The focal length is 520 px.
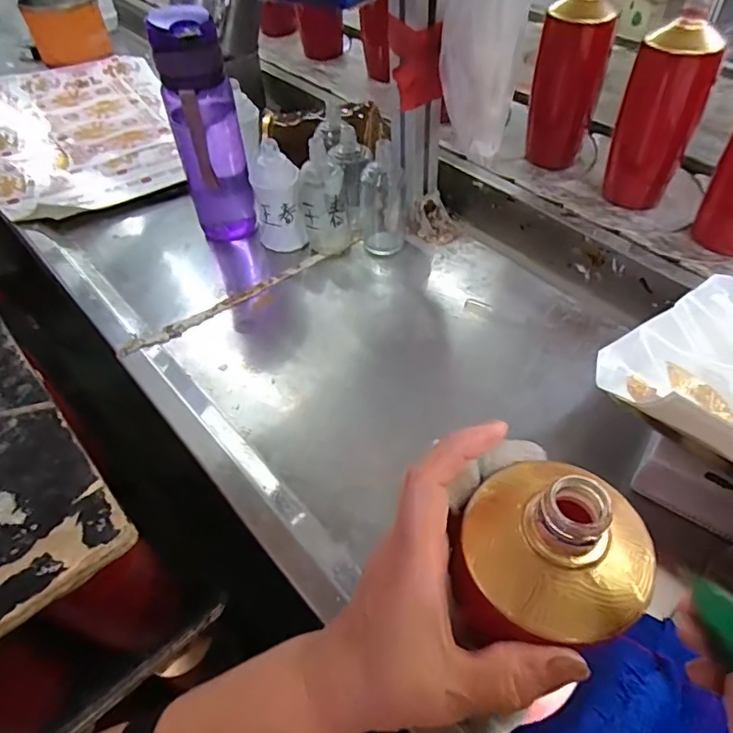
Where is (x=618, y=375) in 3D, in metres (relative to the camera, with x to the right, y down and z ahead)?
(0.199, 0.008, 0.406)

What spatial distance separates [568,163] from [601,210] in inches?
3.95

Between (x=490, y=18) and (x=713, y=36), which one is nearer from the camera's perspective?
(x=490, y=18)

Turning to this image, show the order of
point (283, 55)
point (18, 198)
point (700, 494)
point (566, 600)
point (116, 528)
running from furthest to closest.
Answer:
1. point (283, 55)
2. point (18, 198)
3. point (700, 494)
4. point (116, 528)
5. point (566, 600)

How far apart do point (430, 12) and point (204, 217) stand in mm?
322

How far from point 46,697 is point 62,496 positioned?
0.194 meters

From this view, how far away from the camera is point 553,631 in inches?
7.49

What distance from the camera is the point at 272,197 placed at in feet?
1.970

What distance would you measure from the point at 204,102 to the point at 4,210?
328 millimetres

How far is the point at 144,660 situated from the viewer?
1.543 feet

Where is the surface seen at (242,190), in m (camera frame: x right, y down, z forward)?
(-0.143, -0.203, 0.627)

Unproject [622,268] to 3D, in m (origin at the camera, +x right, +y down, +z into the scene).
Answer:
(0.279, -0.105, 0.565)

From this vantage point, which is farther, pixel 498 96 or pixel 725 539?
pixel 498 96

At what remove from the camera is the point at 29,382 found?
415 mm

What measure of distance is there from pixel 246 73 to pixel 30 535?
743 mm

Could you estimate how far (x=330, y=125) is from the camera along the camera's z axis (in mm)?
638

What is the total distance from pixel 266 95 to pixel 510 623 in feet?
2.923

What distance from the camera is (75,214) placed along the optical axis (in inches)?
26.97

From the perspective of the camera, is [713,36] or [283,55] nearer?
[713,36]

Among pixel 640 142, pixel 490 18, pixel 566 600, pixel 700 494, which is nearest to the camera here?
pixel 566 600

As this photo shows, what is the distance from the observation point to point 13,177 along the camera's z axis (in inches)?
29.05

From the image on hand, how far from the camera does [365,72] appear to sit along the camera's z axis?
0.918 metres

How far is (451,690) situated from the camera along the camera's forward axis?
194 mm
